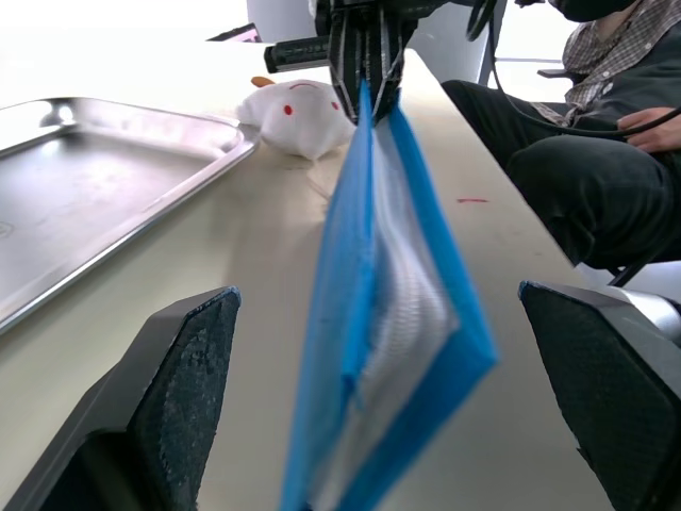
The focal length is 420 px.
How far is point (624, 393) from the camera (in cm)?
6.6
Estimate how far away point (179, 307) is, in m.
0.082
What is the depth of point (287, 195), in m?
0.276
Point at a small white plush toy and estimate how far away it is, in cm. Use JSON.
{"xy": [299, 116], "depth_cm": 28.8}
